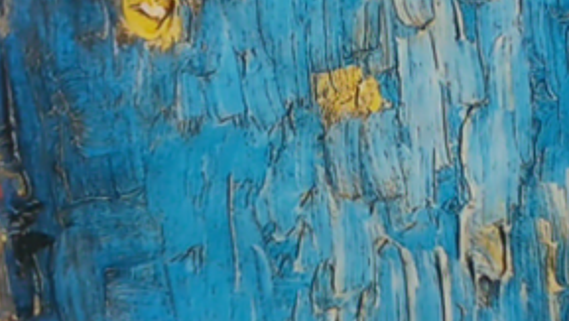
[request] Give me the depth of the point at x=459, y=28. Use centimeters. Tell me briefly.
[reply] It's roughly 29.8 centimetres from the lens.
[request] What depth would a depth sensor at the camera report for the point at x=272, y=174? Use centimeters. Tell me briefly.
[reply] It's about 31.9 centimetres away.
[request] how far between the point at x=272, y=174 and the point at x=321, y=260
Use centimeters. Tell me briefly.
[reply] Looks like 3.6 centimetres.
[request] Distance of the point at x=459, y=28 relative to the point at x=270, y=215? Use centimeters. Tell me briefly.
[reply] Close to 9.4 centimetres.
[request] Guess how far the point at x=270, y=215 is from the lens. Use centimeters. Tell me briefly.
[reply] Somewhere near 32.2 centimetres.
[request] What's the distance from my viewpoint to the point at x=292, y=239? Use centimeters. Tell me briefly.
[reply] Around 32.1 centimetres.
